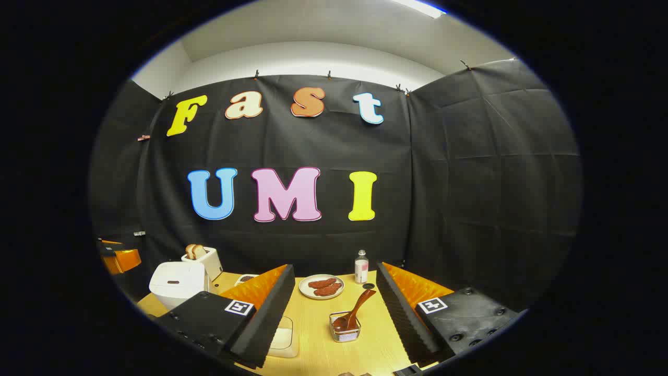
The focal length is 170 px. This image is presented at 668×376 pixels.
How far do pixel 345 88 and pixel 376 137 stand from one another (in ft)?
1.604

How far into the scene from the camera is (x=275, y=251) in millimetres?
824

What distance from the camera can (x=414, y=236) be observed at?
37.85 inches

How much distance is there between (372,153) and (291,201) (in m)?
0.582

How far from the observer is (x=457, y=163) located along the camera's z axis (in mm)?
756

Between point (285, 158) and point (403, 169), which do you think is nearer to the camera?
point (285, 158)

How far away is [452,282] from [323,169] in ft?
3.459

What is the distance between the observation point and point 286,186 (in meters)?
0.857

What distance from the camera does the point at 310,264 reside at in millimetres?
861

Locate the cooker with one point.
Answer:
(175, 282)

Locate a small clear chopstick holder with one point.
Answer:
(345, 330)

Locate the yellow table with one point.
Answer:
[313, 318]

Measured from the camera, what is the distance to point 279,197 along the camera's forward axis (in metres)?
0.841

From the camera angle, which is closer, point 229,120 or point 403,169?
point 229,120

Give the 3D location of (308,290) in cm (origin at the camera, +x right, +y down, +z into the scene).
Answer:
(-11.6, 48.7, 60.4)

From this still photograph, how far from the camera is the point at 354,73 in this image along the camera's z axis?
1.131 m

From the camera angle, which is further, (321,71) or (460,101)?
(321,71)

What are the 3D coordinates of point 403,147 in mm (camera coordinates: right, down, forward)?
(476, -347, 1073)

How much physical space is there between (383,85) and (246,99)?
1089 mm

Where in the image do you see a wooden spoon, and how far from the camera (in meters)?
(357, 308), 0.362 meters

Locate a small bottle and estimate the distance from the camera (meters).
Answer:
(361,267), 0.659 meters

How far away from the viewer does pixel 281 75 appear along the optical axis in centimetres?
85.3
